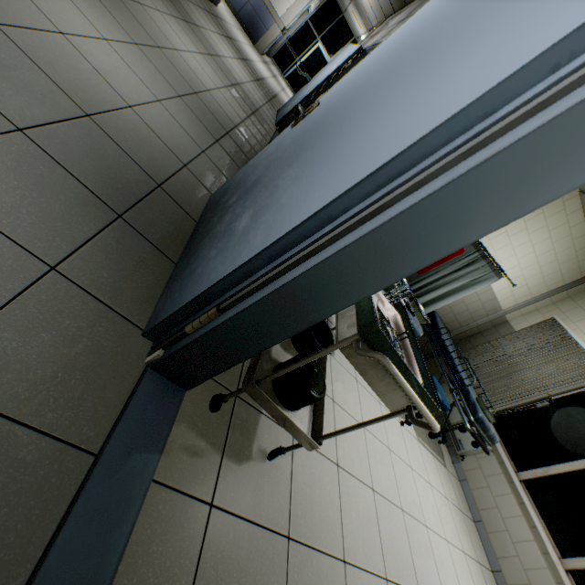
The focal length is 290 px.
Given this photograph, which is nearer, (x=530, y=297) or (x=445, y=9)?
(x=445, y=9)

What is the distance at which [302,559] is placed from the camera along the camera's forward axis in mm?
1406

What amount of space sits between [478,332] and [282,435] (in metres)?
5.51

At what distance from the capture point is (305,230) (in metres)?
0.93

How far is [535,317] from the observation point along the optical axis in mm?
5281

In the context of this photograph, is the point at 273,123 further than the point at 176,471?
Yes

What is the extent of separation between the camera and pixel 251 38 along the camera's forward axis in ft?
32.5

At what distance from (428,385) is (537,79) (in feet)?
3.63

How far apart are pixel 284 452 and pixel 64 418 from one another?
99 cm

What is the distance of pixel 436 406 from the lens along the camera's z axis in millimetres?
1156

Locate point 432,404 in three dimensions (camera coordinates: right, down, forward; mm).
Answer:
(553, 442, 1153)

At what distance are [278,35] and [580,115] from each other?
12.4m

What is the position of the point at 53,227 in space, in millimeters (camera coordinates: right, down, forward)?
(-982, -269, 1202)

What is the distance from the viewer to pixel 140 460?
102cm

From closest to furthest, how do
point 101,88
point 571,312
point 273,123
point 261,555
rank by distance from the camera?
point 261,555
point 101,88
point 571,312
point 273,123

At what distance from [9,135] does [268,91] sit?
7.93m

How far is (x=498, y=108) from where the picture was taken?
0.71 meters

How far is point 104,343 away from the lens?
3.75ft

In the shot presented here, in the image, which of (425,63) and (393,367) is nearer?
(393,367)

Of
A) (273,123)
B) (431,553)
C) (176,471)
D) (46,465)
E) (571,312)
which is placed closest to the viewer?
(46,465)

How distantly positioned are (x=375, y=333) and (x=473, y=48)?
3.02 feet

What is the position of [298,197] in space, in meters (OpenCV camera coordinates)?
(0.02, -0.34, 1.05)

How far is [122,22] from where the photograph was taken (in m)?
2.63
